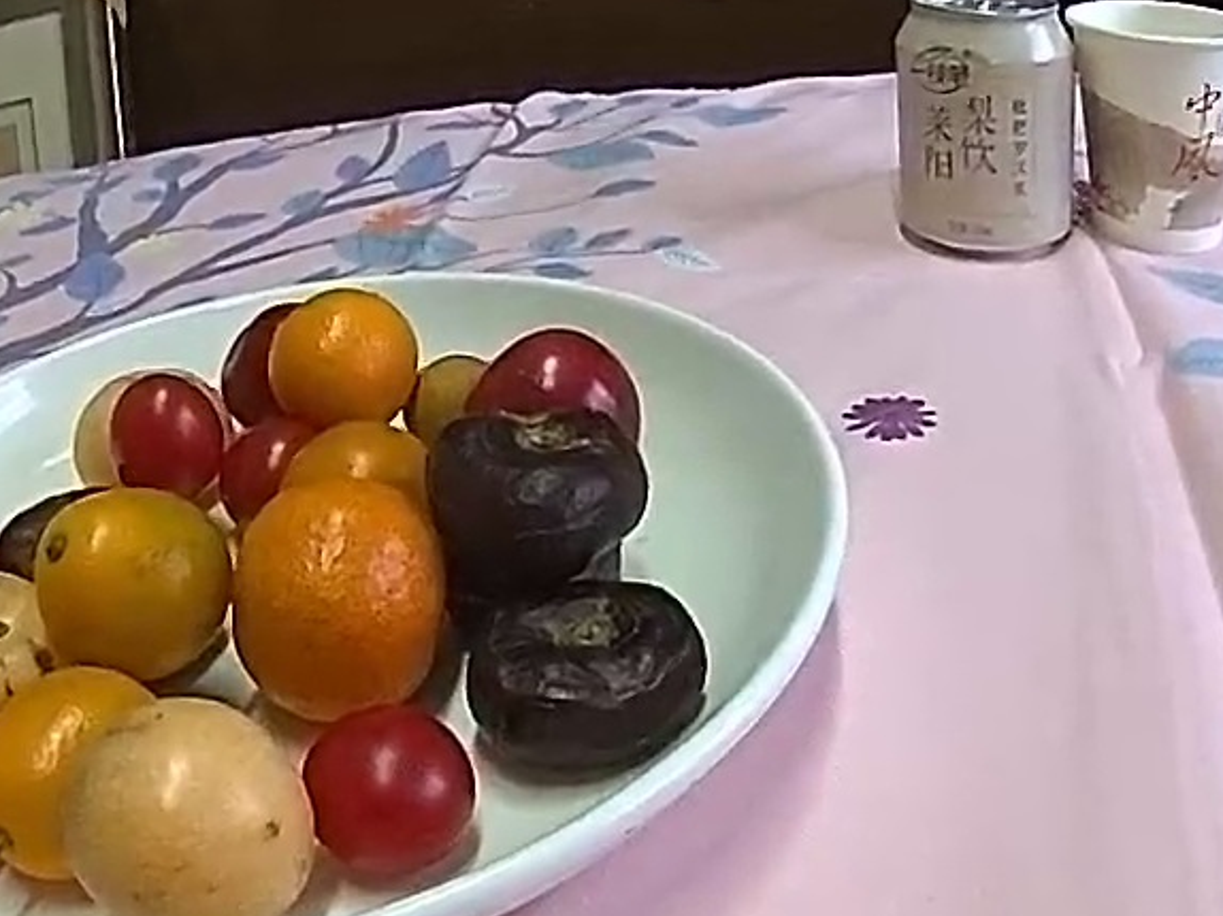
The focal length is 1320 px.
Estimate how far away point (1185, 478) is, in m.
0.304
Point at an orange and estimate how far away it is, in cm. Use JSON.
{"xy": [335, 567], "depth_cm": 23.9}
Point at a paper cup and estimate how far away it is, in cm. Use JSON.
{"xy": [1162, 77], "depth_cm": 38.3}
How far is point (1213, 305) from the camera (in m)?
0.378
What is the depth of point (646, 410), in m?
0.326
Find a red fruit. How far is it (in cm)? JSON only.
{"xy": [548, 365], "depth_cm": 29.8}
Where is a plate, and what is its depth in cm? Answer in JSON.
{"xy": [748, 499], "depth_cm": 28.4}
